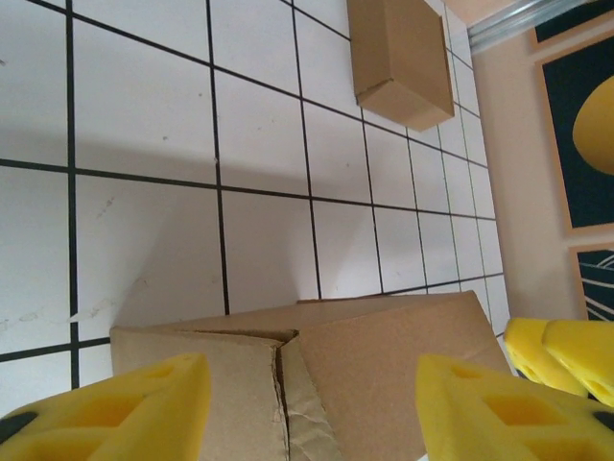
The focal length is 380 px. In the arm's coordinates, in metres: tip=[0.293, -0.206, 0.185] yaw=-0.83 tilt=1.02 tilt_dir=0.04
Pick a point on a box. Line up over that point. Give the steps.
Box: pixel (318, 375)
Where the gripper would land: (85, 346)
Gap right in the picture ≈ 0.024 m
Gap up in the picture ≈ -0.004 m
Picture right, in the arm's axes = (cos(yaw), sin(yaw)) = (cos(-0.83), sin(-0.83)) = (0.675, -0.738)
Picture up, in the arm's axes = (-sin(yaw), cos(yaw)) = (0.738, 0.675)
Move = gap right · picture right + gap up · picture up = 0.024 · (0.675, -0.738) + (-0.004) · (0.738, 0.675) = (0.013, -0.020) m
Target = tip + move = (0.293, -0.206) + (0.013, -0.020) = (0.306, -0.226) m
Length of the move = √(0.013² + (-0.020)²) = 0.024 m
Lined up before the move (within 0.02 m)? 0.024 ≥ 0.02, so no
